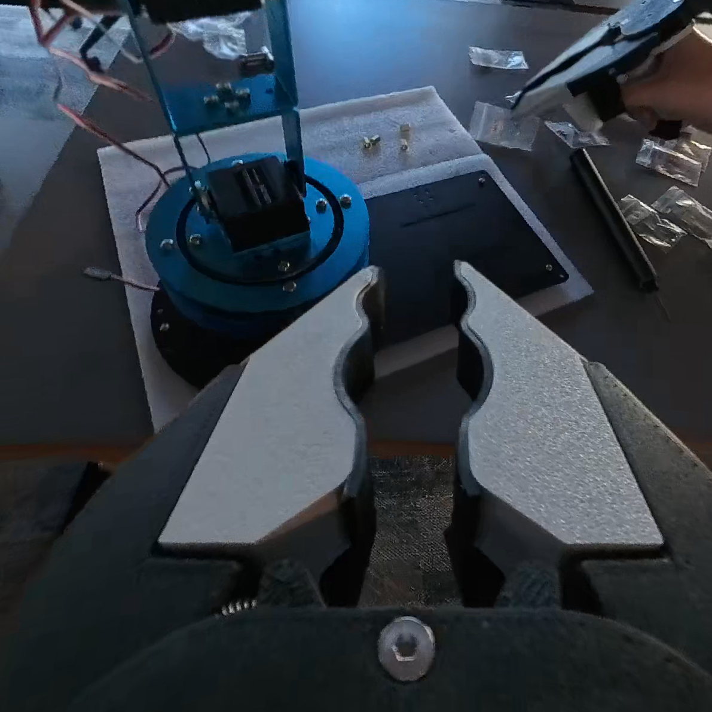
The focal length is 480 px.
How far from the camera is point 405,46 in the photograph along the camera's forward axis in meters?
0.51

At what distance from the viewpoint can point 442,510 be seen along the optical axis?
4.266 feet

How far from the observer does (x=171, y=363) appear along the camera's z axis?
0.31 m

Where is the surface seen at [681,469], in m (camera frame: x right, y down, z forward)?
(0.050, 0.017, 0.069)

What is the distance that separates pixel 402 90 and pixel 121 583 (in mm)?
509

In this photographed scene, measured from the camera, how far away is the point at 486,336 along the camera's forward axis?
99mm

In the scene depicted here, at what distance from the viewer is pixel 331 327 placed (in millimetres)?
107

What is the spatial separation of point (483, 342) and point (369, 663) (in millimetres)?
62

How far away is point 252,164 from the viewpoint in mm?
260

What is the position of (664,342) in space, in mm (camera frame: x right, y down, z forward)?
(227, -10, 326)

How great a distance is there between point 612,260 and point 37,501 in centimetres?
144.4

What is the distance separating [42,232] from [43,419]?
0.15m

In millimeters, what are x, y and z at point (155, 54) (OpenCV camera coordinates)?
(-180, -278, 446)

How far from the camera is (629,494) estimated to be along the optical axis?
0.07m

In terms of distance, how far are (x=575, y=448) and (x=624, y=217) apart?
1.285ft

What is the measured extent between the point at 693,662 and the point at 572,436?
0.03m

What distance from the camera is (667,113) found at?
35.9 centimetres

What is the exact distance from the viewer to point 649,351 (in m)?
0.32
